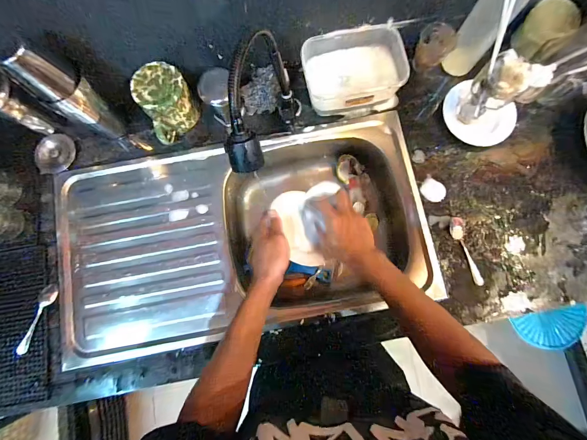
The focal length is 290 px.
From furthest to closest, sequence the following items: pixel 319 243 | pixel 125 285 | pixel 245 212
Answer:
pixel 245 212, pixel 125 285, pixel 319 243

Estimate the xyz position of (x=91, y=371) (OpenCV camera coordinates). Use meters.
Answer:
(-0.394, 0.297, 0.577)

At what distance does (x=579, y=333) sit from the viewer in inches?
45.82

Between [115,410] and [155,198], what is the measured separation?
1.02 metres

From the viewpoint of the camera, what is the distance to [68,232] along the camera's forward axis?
60.4cm

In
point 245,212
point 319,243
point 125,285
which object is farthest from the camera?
point 245,212

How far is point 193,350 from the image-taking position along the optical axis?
0.57m

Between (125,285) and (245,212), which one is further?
(245,212)

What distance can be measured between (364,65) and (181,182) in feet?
1.52

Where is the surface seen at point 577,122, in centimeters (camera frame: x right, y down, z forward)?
(58.2, -19.9, 60.3)

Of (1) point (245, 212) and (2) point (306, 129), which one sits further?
(1) point (245, 212)

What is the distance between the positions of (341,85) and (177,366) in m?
0.66

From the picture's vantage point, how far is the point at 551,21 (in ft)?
1.93

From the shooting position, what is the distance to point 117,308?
59.9 centimetres

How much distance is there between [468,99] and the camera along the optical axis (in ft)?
2.00

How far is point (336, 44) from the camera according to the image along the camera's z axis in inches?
23.80

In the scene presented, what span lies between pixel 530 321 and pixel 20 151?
1.64 meters

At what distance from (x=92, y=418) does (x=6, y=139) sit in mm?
1013

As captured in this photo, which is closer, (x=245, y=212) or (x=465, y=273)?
(x=465, y=273)

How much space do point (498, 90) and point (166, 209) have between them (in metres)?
0.65

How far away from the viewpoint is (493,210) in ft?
1.97

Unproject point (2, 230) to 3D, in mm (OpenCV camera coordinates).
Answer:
(-568, 21, 577)

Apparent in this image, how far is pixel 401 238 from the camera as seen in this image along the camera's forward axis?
63.5 cm
